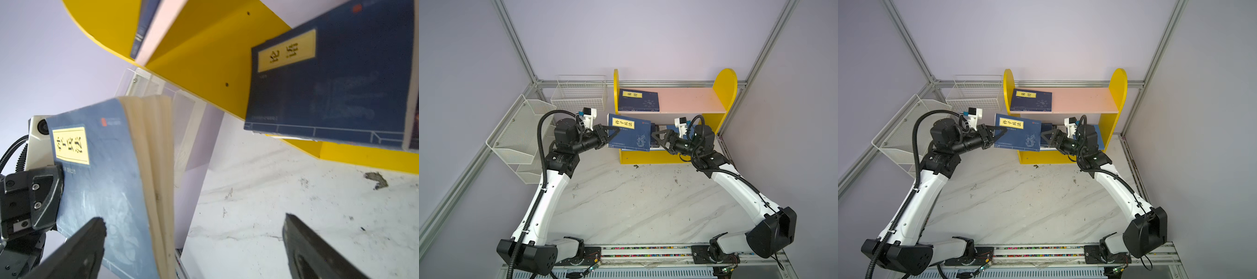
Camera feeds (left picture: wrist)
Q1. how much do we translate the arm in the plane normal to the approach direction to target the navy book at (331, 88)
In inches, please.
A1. 5.9 inches to the right; 1.1 inches up

